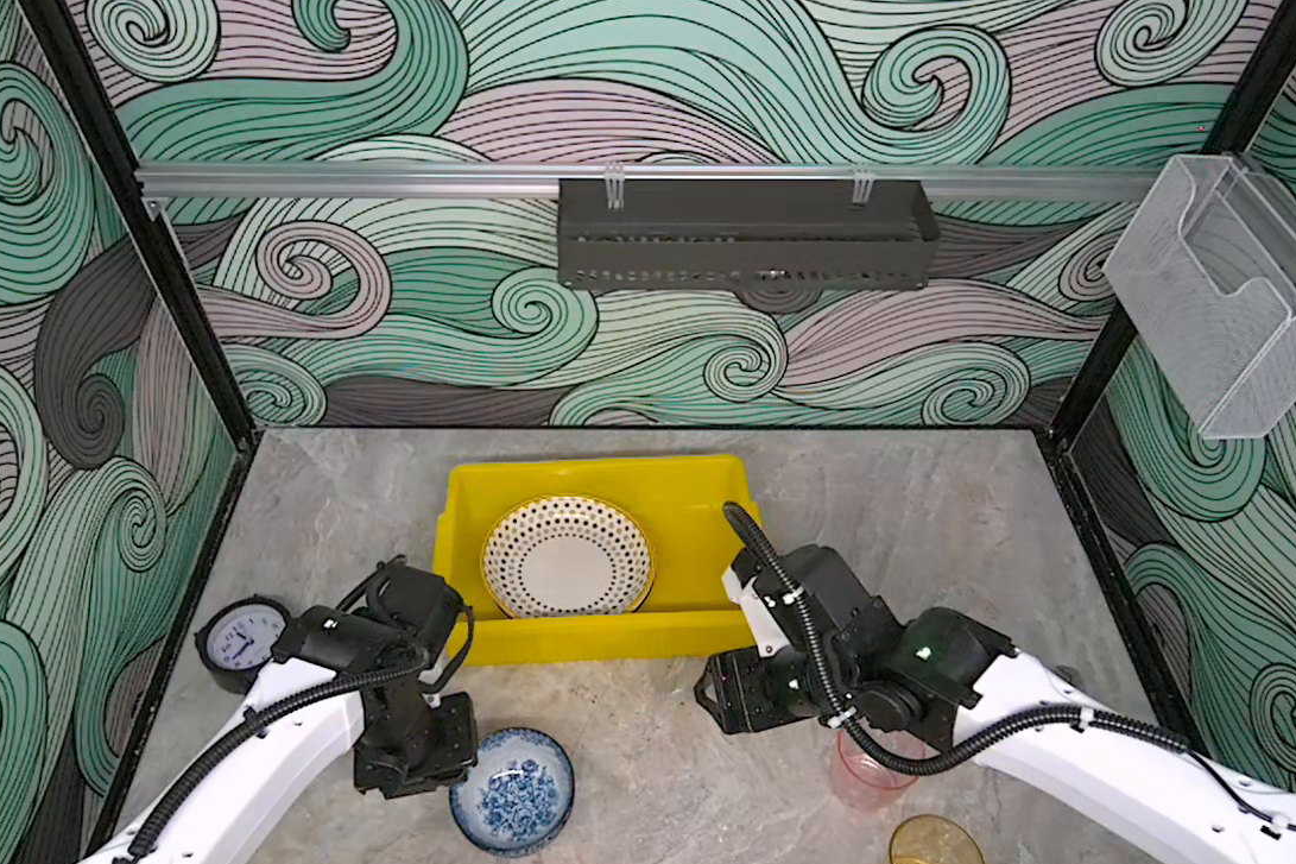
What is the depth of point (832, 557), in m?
0.602
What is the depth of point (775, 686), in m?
0.679
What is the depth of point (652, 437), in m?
1.226
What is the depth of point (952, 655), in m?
0.546
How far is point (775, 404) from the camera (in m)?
1.248
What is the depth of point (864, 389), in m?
1.226
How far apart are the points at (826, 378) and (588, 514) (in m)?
0.403
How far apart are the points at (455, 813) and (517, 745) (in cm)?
8.5
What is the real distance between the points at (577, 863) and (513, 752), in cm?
12.6
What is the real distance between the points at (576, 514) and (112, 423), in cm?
53.6
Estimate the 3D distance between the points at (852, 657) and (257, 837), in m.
0.385
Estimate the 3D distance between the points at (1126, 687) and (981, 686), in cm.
58.7
